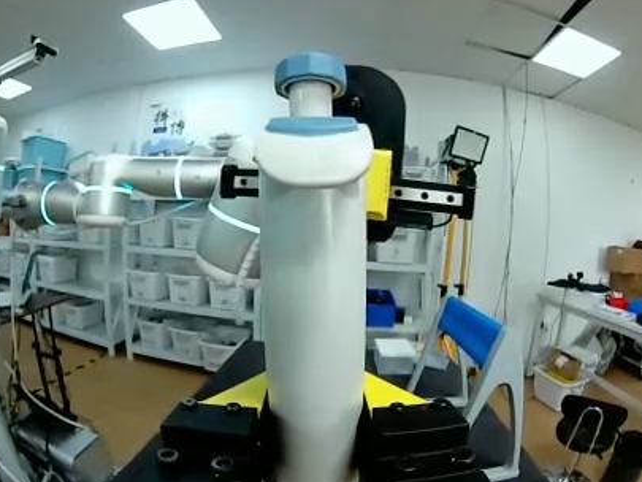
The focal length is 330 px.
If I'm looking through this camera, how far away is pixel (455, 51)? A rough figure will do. 221 cm.
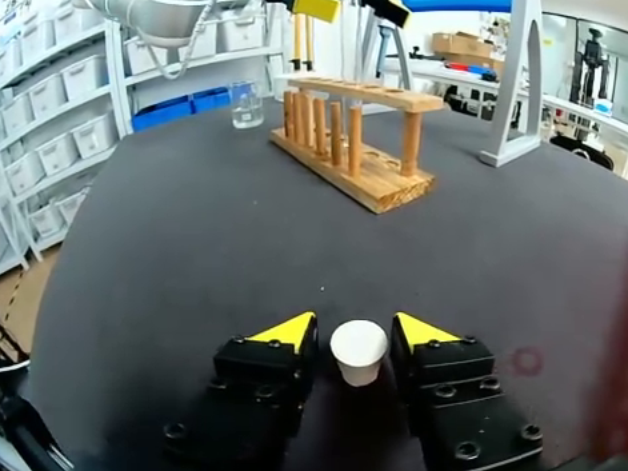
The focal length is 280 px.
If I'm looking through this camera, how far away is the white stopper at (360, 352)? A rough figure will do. 9 cm.
